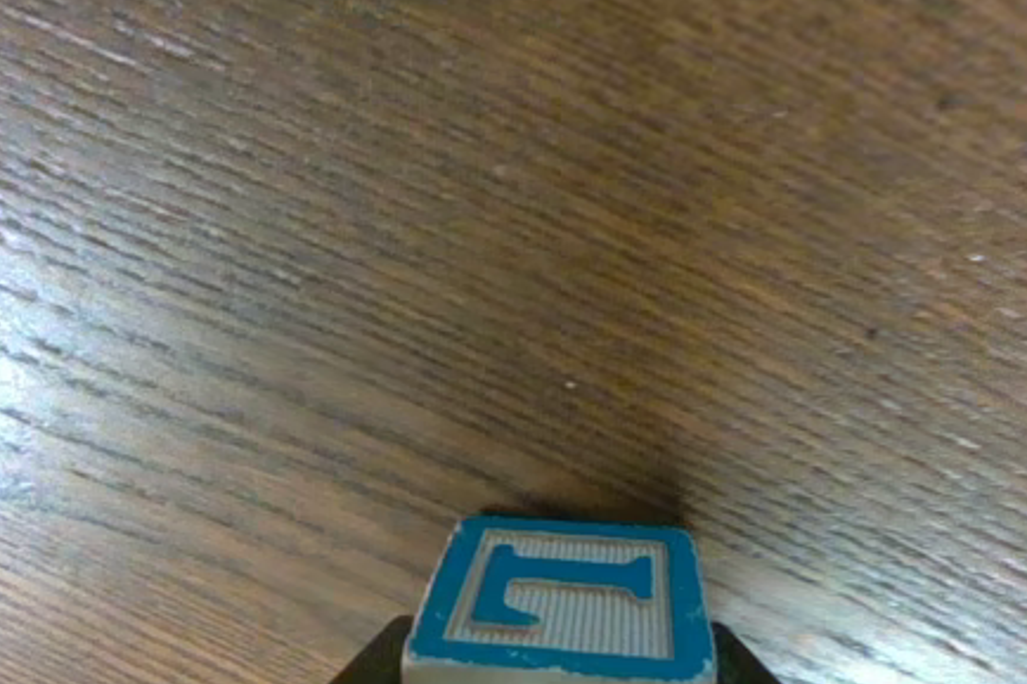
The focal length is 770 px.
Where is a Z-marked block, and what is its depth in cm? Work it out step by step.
Pixel: (557, 654)
Endpoints: (403, 660), (713, 660)
Size in pixels = 713 - 403 = 310 px
Real size ≈ 3.1 cm
Depth = focal length · real size / size in pixels = 770 · 3.1 / 310 = 7.7 cm
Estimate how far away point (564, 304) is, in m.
0.091
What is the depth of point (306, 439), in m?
0.100
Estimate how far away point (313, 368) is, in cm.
9.7
